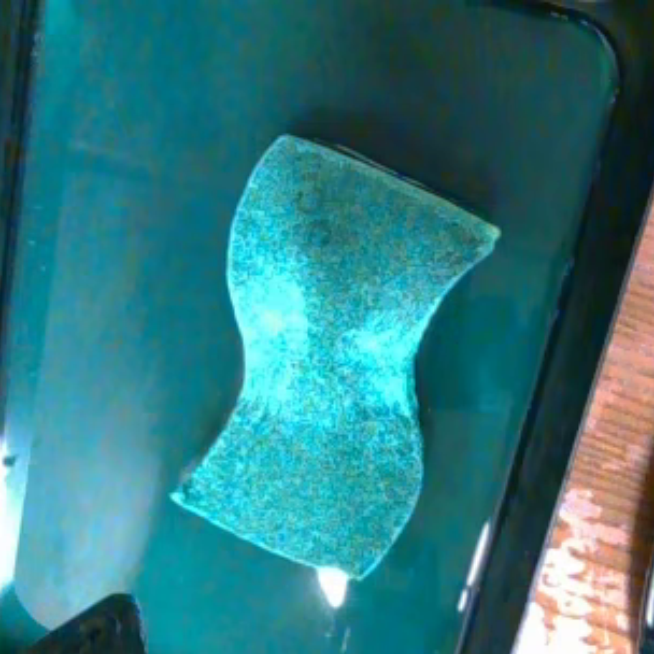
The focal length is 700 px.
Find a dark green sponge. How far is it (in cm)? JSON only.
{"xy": [353, 248], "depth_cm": 20.0}
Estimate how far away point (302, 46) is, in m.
0.206
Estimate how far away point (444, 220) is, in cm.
19.7
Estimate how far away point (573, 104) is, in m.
0.206
